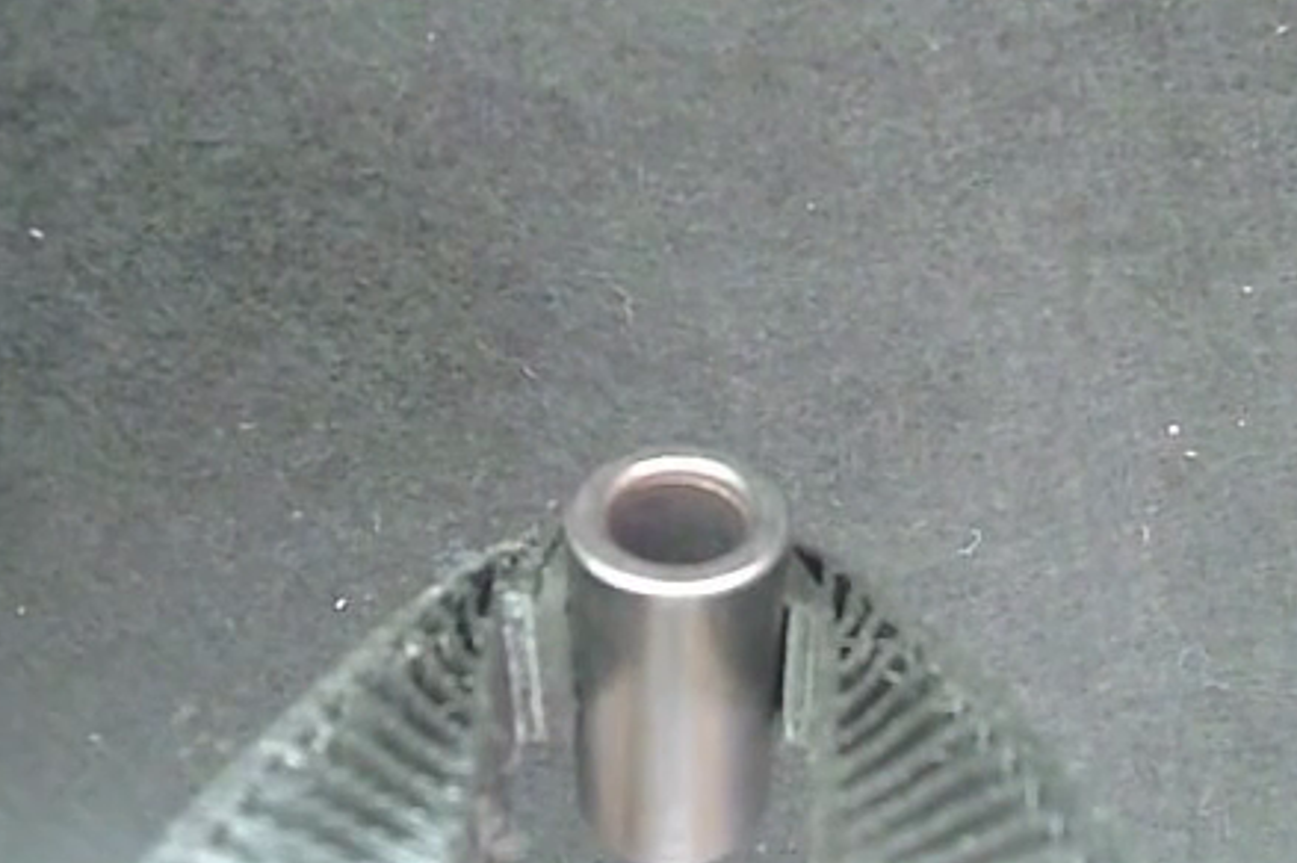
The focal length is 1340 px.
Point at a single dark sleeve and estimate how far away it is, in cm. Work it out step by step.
Pixel: (675, 707)
Opposite edges: (567, 664), (783, 656)
Apparent span = √((783 - 567)² + (664 - 656)²) = 216 px
Actual span ≈ 1.9 cm
Distance from the camera = focal length · actual span / apparent span = 1340 · 1.9 / 216 = 11.8 cm
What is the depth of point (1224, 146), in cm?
16.4
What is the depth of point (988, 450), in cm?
17.3
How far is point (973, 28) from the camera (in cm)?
16.3
